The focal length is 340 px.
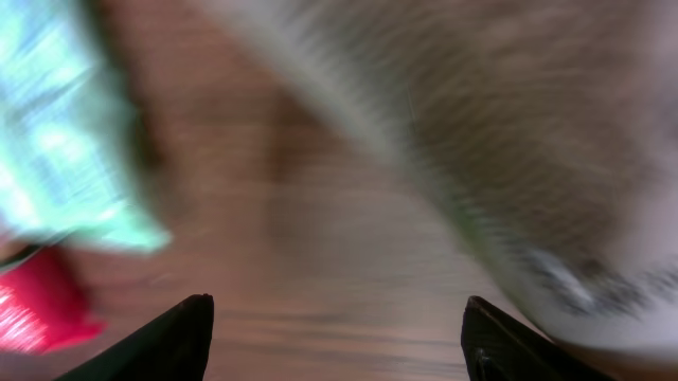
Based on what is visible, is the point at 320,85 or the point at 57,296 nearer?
the point at 320,85

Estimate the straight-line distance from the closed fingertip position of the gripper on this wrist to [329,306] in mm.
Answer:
47

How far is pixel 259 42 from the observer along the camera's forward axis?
0.09 m

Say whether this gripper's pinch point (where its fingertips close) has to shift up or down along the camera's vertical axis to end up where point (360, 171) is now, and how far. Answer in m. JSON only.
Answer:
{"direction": "up", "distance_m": 0.040}

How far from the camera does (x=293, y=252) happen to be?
13.0cm

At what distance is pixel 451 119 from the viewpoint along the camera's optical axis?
0.09 m

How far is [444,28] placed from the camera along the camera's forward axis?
7.9cm

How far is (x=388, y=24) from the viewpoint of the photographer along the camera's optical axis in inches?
3.23

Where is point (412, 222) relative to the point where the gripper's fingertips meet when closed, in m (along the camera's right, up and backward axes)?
(0.024, 0.024, -0.014)

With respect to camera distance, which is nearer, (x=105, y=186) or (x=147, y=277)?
(x=105, y=186)

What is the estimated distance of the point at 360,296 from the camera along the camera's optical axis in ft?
0.43

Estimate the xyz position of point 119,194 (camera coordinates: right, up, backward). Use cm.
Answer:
(-7.1, -0.2, -11.1)

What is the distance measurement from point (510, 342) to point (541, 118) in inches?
2.07

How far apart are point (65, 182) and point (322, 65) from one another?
0.291 feet

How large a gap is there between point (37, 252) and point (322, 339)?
0.457 ft

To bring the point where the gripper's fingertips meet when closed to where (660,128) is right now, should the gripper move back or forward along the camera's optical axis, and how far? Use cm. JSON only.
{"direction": "back", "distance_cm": 1.7}

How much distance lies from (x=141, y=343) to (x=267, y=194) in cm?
6.2

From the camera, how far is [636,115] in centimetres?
7.7

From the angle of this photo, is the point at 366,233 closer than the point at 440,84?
No

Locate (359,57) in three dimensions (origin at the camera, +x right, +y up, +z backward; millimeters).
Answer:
(6, 34, -88)

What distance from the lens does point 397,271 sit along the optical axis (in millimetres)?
120

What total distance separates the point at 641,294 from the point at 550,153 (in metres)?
0.05

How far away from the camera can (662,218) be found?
87 millimetres

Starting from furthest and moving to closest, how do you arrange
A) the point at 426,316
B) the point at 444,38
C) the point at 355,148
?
the point at 426,316 > the point at 355,148 > the point at 444,38

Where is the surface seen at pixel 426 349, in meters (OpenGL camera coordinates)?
(0.036, -0.065, -0.137)

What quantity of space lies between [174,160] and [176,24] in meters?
0.05

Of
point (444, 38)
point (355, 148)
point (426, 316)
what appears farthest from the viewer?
point (426, 316)
